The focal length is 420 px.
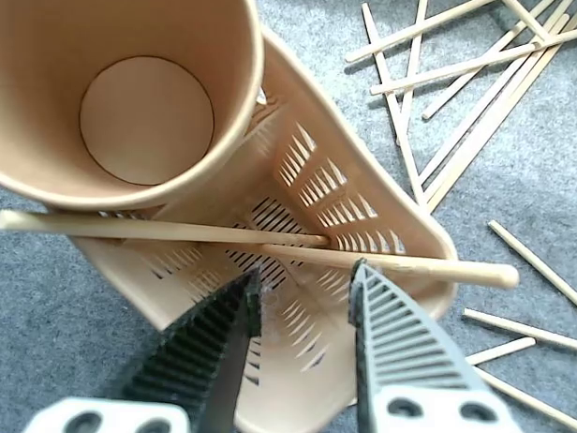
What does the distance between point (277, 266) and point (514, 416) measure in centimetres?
17.2

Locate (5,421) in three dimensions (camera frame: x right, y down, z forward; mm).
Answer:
(-174, 126, 256)

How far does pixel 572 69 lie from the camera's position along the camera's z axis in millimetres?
282

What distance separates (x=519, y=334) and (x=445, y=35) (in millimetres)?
198

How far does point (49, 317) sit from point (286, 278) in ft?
0.489

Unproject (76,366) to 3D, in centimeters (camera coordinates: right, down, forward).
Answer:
(-13.0, 9.2, 26.0)

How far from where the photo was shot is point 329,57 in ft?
0.920

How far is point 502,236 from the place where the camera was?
0.269 m

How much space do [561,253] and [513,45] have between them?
5.50 inches

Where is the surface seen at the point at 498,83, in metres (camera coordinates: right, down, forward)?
(0.137, -0.087, 0.279)

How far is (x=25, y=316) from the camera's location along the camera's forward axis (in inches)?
10.33

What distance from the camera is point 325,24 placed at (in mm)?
283

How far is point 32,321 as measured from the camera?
0.860 ft

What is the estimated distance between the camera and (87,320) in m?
0.263

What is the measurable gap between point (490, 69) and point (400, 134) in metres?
0.076

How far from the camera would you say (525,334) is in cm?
26.5

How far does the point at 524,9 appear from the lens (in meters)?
0.274

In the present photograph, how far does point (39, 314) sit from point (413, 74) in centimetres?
28.2
